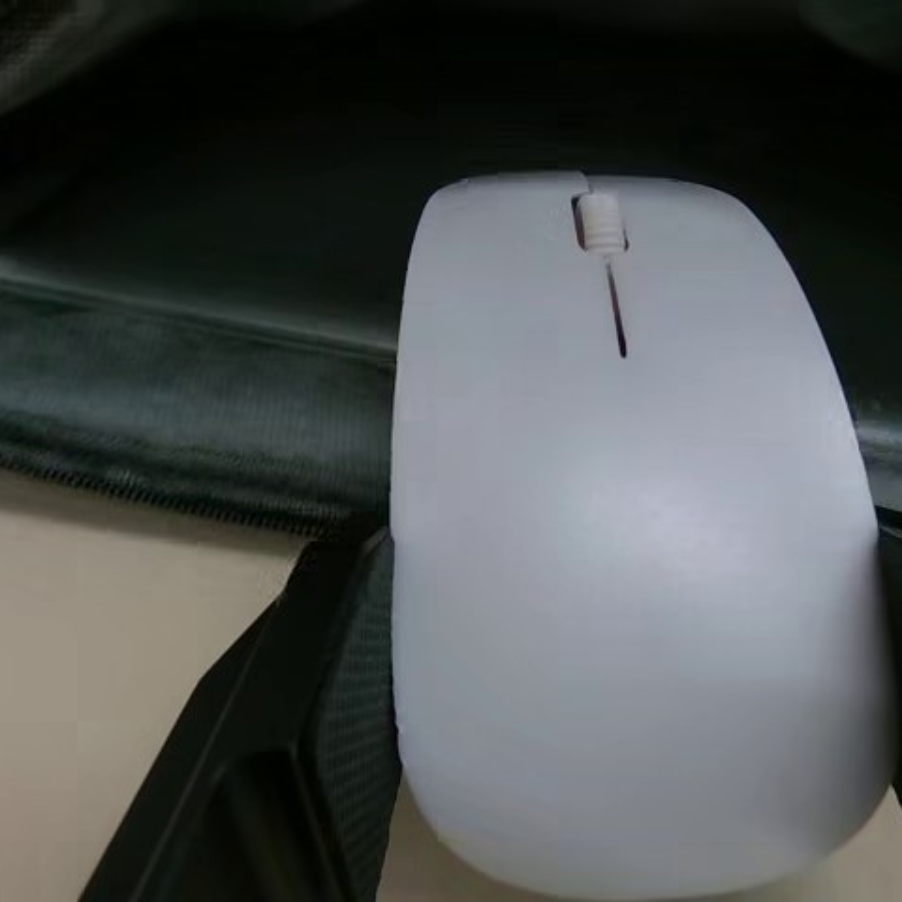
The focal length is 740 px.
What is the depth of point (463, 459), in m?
0.083
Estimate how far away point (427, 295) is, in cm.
9.9
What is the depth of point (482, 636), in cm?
7.4
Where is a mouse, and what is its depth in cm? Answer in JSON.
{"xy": [643, 666], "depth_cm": 7.3}
